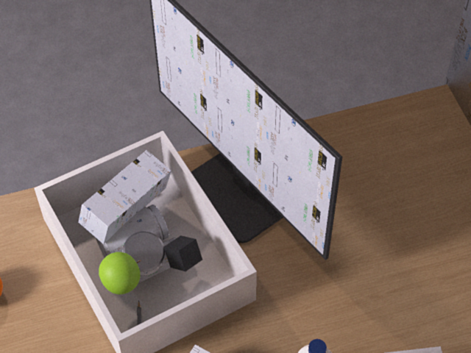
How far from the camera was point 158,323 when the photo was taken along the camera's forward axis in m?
1.883

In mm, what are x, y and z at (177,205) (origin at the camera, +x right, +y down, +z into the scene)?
(-126, 64, 2164)

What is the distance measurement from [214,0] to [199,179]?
1.651m

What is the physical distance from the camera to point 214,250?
6.886 feet

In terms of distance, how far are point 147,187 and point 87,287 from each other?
9.42 inches

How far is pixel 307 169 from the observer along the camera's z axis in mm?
1821

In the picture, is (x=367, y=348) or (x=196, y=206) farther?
(x=196, y=206)

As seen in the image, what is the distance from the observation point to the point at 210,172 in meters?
2.206

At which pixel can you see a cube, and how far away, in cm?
(182, 253), 197.0 cm

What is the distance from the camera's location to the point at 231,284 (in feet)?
6.299

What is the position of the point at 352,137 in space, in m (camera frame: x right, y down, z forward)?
(0.268, -0.089, 2.270)

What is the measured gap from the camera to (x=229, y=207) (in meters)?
2.152

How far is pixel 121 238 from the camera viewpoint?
2025 mm

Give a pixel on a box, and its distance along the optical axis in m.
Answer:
(124, 196), 1.998 m

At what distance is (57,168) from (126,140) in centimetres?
25.1

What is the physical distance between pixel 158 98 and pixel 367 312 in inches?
63.58

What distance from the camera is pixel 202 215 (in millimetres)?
2085

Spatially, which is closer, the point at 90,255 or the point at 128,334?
the point at 128,334

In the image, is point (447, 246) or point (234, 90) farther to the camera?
point (447, 246)
